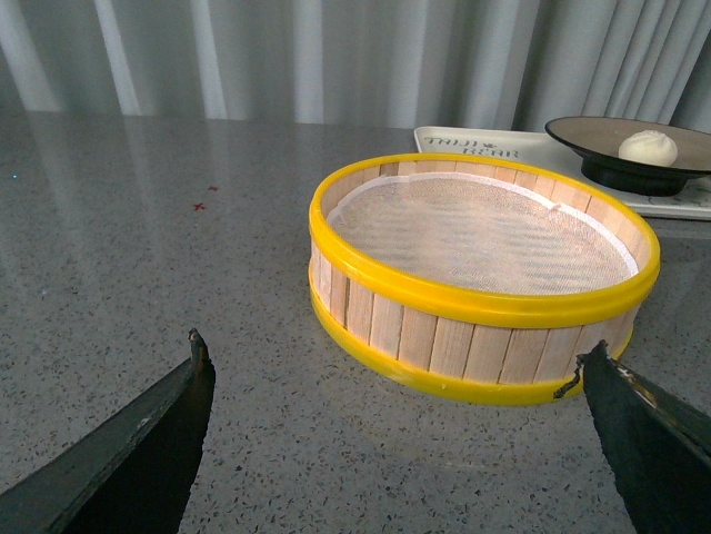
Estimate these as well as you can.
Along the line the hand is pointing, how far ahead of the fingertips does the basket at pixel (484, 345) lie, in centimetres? roughly 9.2 centimetres
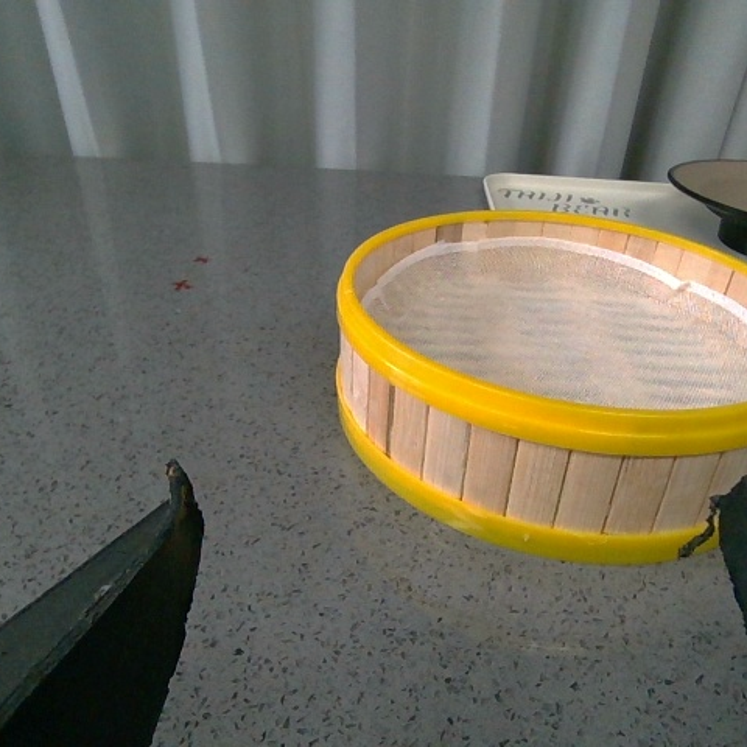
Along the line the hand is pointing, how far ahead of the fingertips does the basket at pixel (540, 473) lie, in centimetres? roughly 9.5 centimetres
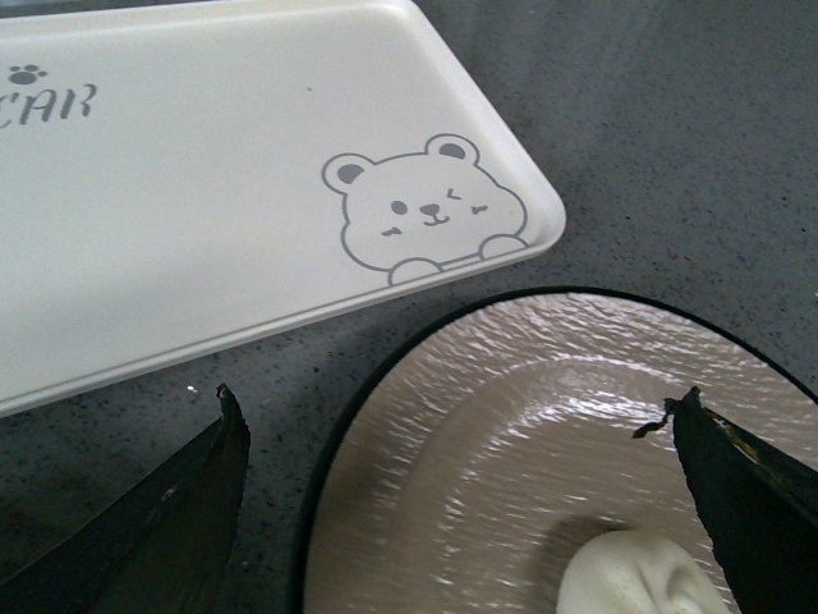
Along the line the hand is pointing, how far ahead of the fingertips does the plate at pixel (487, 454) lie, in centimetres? roughly 6.3 centimetres
